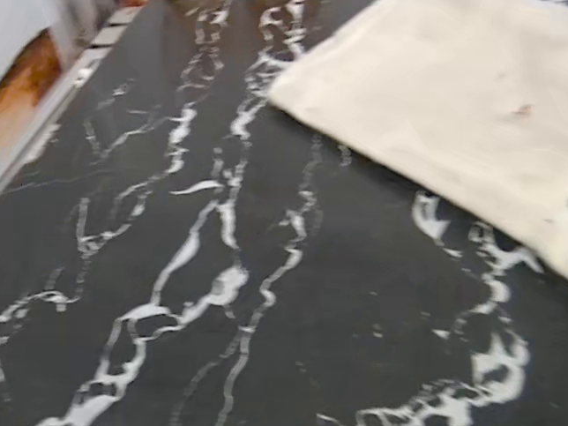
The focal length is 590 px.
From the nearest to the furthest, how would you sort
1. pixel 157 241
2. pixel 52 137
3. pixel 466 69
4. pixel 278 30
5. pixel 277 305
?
pixel 277 305 → pixel 157 241 → pixel 466 69 → pixel 52 137 → pixel 278 30

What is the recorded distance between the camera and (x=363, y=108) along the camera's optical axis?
1.019ft

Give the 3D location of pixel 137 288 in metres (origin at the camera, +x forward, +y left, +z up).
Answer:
(0.247, 0.063, -0.031)

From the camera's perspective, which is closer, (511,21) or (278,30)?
(511,21)

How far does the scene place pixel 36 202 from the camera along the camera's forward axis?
30.0 centimetres

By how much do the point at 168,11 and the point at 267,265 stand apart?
25.2 cm

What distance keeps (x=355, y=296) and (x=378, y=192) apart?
59 millimetres

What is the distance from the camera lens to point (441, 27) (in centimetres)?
34.3

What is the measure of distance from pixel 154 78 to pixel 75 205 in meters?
0.109

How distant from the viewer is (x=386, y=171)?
0.283 m

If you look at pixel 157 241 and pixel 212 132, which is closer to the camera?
pixel 157 241

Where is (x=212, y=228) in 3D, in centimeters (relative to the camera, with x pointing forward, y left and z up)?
(27.0, 3.3, -0.8)

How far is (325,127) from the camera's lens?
30.7cm

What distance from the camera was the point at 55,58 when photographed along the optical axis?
481 mm

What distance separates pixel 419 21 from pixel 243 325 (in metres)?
0.203

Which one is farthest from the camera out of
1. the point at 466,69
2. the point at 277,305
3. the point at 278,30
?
the point at 278,30

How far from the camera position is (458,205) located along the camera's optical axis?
26.0 centimetres

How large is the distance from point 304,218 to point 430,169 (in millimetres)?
58

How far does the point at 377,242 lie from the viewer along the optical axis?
250mm

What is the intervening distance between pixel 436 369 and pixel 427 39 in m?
0.194

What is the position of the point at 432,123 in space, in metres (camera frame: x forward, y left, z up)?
(0.294, -0.069, 0.036)

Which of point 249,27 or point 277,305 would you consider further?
point 249,27

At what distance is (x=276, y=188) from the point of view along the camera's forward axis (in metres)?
0.285
